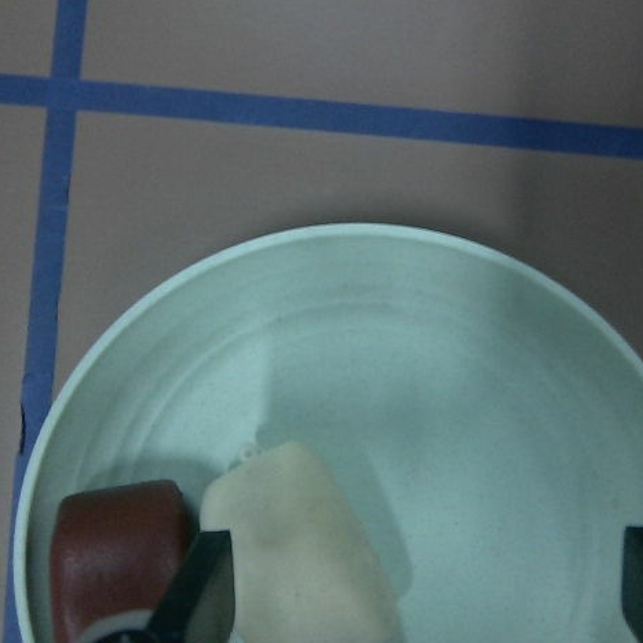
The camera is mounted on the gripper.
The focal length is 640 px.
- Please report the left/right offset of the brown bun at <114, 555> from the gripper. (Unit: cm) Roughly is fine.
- Left 8 centimetres
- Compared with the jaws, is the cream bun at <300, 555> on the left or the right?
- Left
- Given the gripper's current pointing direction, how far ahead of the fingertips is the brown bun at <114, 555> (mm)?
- 12 millimetres
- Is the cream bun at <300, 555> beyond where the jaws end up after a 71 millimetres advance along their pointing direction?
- No
